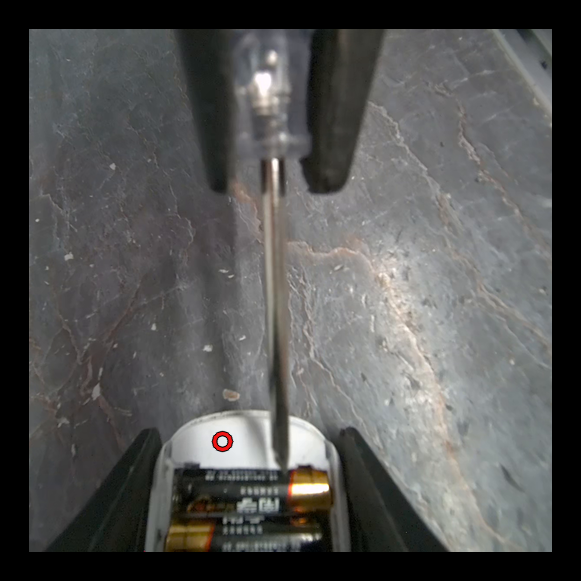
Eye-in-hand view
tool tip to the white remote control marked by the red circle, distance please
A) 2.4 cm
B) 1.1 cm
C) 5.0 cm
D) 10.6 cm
B)

